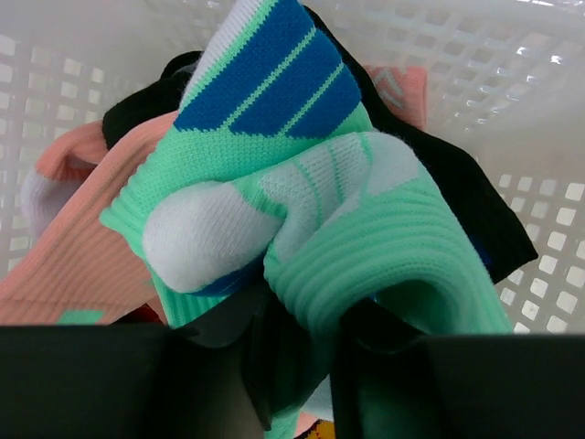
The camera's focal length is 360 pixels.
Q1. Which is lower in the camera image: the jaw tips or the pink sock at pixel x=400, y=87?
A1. the jaw tips

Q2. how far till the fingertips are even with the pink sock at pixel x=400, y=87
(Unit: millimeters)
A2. about 56mm

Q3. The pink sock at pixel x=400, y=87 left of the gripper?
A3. no

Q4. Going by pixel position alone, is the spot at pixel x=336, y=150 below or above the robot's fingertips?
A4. above

